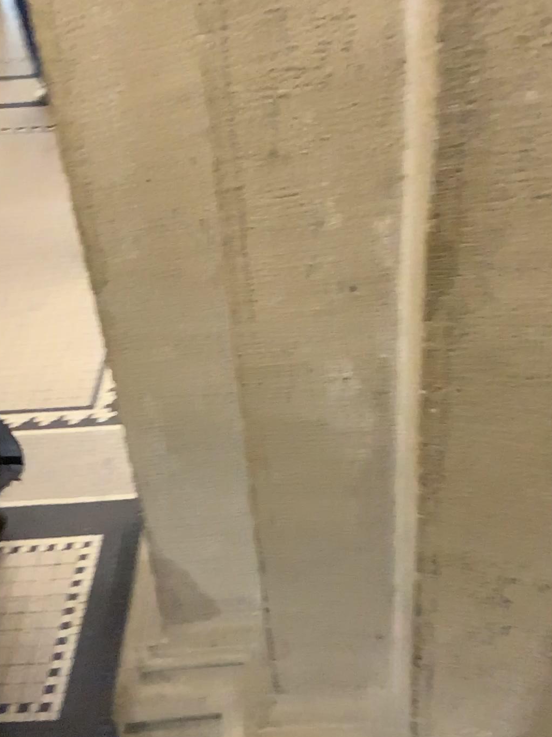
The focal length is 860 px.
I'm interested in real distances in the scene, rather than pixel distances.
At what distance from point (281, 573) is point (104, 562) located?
2.96 ft

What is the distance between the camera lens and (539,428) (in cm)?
81

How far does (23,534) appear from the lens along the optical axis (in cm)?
200

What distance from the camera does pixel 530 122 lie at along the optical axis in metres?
0.65

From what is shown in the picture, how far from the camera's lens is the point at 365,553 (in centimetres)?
110

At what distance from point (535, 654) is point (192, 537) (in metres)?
0.53

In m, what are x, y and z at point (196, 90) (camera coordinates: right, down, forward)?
(-0.08, -0.30, 0.93)

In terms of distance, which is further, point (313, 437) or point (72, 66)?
point (313, 437)

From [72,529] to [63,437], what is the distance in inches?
14.7

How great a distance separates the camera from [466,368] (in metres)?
0.77

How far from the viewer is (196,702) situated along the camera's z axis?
55.0 inches

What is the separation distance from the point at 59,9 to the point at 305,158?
306 mm

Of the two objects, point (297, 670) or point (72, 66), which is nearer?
point (72, 66)

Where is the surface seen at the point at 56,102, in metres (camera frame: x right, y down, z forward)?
(-0.23, -0.28, 0.93)

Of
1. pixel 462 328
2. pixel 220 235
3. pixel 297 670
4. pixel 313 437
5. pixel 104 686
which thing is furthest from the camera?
pixel 104 686

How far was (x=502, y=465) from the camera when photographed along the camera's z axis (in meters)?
0.83

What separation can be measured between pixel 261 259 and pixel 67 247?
2611mm

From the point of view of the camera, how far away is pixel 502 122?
65cm

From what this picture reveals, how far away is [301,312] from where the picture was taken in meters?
0.90

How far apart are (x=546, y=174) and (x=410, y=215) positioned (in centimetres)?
11

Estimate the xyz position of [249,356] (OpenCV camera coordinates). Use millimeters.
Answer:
(-29, -13, 929)

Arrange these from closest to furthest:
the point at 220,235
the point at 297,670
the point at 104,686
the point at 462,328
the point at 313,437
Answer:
the point at 462,328 → the point at 220,235 → the point at 313,437 → the point at 297,670 → the point at 104,686

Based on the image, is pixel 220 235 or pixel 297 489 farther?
pixel 297 489
